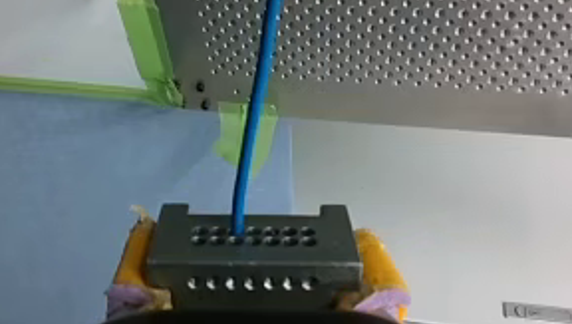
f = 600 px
From where the camera stands, is the spot at pixel column 400, row 150 or the spot at pixel column 517, row 271 closer?
the spot at pixel column 517, row 271

From where the camera stands, is the spot at pixel column 124, row 241 or the spot at pixel column 479, row 179 closer?
the spot at pixel column 124, row 241

From where the camera stands, is the spot at pixel column 445, row 313 or the spot at pixel column 364, row 154 closer?
the spot at pixel column 445, row 313

How far off is the spot at pixel column 471, row 249 from whoever took this picture?
around 1.097 meters

